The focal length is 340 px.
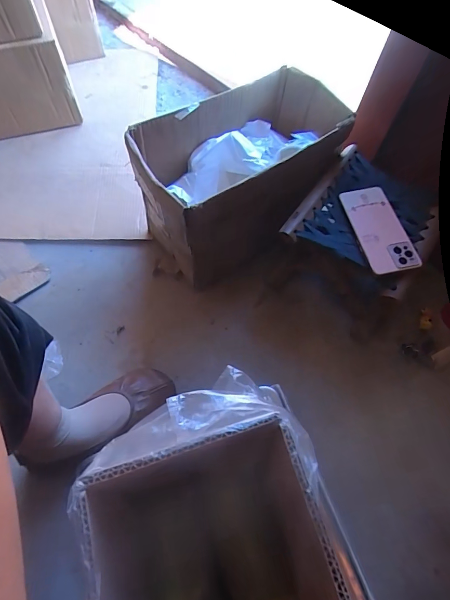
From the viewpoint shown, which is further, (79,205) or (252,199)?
(79,205)

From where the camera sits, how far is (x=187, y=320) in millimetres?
657

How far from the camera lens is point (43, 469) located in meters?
0.475

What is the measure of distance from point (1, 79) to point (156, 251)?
1.574 feet

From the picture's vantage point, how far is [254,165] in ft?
1.989

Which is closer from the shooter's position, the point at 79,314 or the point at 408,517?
the point at 408,517

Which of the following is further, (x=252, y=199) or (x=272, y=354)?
(x=272, y=354)

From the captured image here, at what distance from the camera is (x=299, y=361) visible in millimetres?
640

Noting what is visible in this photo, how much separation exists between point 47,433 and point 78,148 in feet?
2.321

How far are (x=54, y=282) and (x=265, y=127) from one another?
51.3cm

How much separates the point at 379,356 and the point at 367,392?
0.071 meters

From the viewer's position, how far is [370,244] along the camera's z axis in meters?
0.524

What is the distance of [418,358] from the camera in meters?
0.644

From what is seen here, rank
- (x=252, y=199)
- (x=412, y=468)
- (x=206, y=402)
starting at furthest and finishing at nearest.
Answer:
(x=412, y=468), (x=252, y=199), (x=206, y=402)

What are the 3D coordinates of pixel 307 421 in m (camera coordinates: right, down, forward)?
(0.142, 0.210, 0.591)

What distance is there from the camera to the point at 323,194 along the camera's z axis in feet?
1.892

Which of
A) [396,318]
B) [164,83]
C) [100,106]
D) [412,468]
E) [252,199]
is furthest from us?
[164,83]

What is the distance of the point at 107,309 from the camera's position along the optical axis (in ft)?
2.170

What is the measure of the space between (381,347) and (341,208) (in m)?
0.273

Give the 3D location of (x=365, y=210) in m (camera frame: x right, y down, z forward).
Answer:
(0.227, -0.146, 0.559)

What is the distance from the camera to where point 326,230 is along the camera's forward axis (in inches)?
22.00

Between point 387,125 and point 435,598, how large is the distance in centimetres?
74.4

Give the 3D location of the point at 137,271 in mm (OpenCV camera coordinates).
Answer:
(-179, -58, 702)
